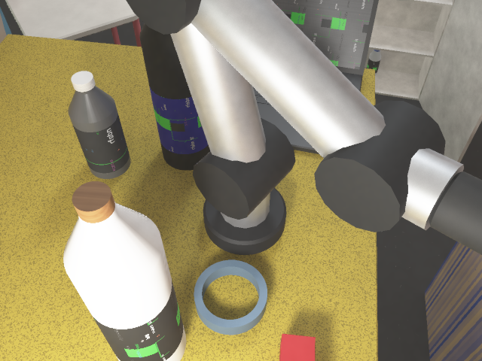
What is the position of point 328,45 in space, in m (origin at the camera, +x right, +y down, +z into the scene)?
(0.169, -0.260, 0.930)

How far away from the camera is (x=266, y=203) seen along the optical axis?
0.672m

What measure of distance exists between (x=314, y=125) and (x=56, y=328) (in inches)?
16.97

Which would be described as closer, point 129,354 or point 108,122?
point 129,354

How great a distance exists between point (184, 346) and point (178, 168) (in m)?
0.301

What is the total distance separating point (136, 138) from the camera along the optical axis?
0.849 meters

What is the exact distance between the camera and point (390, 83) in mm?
2296

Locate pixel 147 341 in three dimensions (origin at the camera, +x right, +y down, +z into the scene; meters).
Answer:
(-0.097, 0.169, 0.505)

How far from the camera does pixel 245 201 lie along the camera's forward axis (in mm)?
587

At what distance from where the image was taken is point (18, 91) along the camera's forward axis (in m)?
0.932

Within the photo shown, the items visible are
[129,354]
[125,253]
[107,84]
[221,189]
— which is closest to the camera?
[125,253]

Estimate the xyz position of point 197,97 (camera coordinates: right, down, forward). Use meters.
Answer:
(-0.048, -0.093, 0.540)

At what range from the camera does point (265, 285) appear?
642 mm

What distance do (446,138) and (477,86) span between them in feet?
0.990

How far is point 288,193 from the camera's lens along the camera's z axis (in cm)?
76.9

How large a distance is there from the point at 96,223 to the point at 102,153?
1.259ft

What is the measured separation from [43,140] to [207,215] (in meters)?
0.354

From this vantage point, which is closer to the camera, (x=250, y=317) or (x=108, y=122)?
(x=250, y=317)

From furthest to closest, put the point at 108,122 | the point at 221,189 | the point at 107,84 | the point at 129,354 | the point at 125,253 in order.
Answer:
the point at 107,84 → the point at 108,122 → the point at 221,189 → the point at 129,354 → the point at 125,253

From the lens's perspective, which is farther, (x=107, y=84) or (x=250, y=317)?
(x=107, y=84)

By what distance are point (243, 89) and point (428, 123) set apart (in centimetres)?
19.8

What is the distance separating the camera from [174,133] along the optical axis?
736 mm

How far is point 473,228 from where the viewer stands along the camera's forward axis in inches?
16.67
